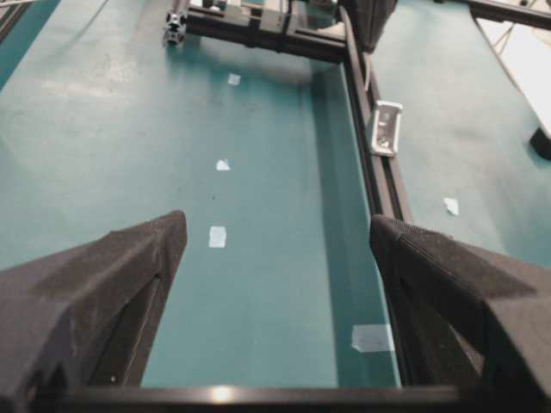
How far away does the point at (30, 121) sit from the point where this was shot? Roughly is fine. 16 inches
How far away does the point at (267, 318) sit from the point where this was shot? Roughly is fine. 12 inches
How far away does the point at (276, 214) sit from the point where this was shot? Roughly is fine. 15 inches
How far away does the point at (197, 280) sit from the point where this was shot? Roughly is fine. 13 inches
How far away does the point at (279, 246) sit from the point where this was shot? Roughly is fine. 14 inches
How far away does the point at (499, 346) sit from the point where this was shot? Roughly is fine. 4 inches
